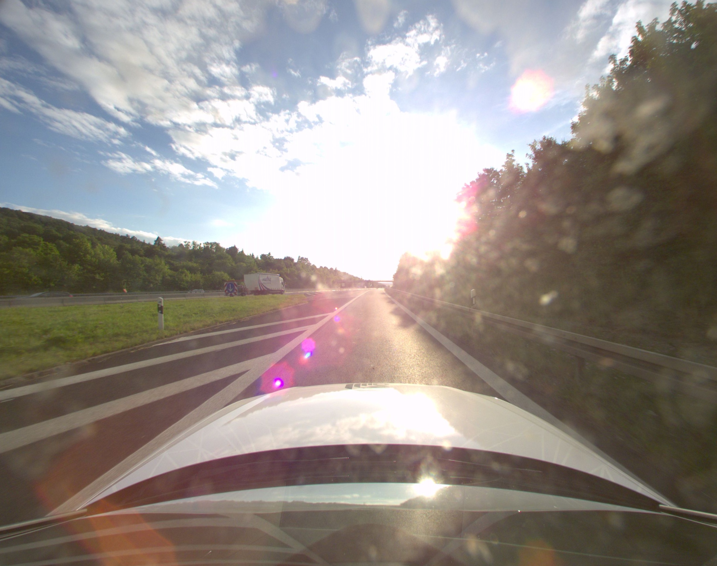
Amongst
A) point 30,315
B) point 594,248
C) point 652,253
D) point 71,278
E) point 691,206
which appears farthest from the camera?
point 71,278

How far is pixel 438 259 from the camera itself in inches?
1167

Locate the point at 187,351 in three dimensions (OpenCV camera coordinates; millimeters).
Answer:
(-4054, 1584, 6181)

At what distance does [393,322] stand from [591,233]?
709 centimetres

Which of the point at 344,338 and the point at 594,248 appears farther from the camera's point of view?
the point at 594,248

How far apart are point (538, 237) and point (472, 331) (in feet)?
22.2

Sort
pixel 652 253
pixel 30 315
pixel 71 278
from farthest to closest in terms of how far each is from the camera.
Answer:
pixel 71 278 > pixel 30 315 > pixel 652 253

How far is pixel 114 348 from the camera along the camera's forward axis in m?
5.93

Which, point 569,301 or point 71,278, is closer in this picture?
point 569,301

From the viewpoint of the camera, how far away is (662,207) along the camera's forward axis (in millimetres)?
6661

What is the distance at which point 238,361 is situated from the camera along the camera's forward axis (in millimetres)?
5257

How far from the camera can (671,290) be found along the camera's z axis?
6127 millimetres

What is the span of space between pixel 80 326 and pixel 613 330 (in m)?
14.5

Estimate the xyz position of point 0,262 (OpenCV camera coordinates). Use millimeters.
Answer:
(-62399, -3266, 46165)

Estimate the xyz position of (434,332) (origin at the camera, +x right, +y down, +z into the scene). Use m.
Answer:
(2.16, 1.55, 8.20)

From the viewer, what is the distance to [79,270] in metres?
56.1

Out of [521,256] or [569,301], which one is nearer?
[569,301]

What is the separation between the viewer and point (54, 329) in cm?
712

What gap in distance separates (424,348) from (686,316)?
5.33m

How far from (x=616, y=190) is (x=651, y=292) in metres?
3.13

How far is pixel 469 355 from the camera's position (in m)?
5.60

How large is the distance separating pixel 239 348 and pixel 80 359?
2790 mm

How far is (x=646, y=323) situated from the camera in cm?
601
